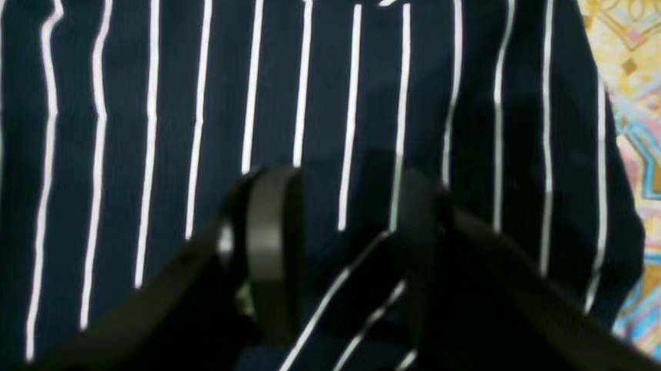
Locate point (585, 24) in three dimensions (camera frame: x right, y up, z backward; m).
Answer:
(0.140, 0.088, -0.232)

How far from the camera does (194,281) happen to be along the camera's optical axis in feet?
0.25

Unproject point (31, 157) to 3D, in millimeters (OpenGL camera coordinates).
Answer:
(-157, 14, -229)

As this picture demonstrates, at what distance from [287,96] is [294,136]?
0.070 ft

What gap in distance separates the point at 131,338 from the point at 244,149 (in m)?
0.17

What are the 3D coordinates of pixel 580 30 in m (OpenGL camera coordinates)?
(0.134, 0.083, -0.228)

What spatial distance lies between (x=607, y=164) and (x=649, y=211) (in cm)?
3.6

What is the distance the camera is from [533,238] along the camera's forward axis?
0.21 meters

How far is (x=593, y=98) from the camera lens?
224mm

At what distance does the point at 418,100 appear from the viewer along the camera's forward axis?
0.22 metres

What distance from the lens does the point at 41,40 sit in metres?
0.23

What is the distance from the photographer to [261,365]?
21.0 centimetres

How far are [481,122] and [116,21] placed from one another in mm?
200

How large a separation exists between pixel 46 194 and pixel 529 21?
0.27 meters

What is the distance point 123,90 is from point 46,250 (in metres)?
0.09

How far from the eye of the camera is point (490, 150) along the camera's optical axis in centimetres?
22.1

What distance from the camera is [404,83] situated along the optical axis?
0.23m

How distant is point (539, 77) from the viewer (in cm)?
22.5
